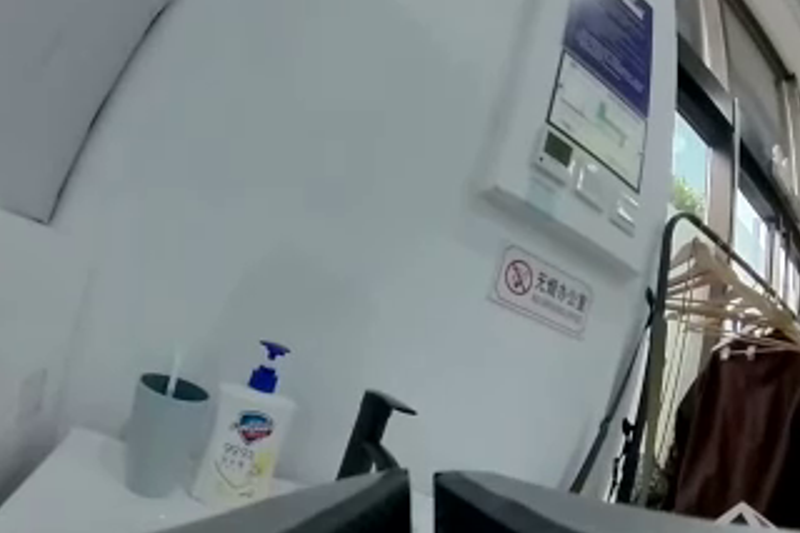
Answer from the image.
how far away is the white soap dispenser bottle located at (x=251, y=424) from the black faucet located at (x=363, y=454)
I'd say 14.3cm.
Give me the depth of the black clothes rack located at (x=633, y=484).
Estimated at 65.8cm.
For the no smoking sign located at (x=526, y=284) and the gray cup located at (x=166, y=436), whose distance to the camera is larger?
It's the no smoking sign.
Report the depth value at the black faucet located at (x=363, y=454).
It's about 44.8cm away.
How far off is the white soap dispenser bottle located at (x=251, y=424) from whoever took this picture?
I'd say 38.6cm.
